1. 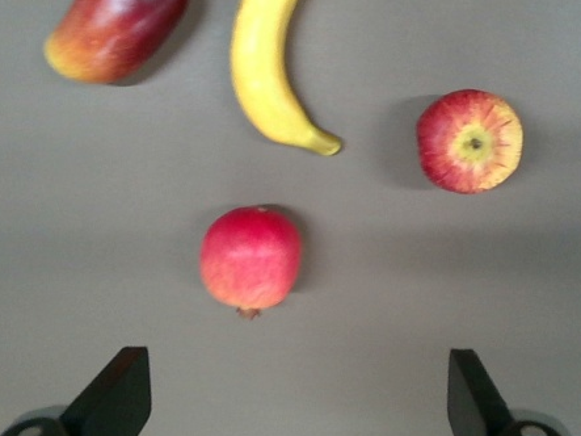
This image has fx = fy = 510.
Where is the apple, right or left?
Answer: Right.
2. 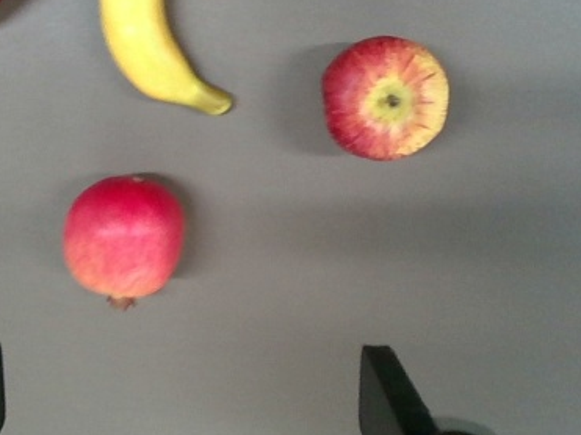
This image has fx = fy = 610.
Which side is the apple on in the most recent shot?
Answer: Right.
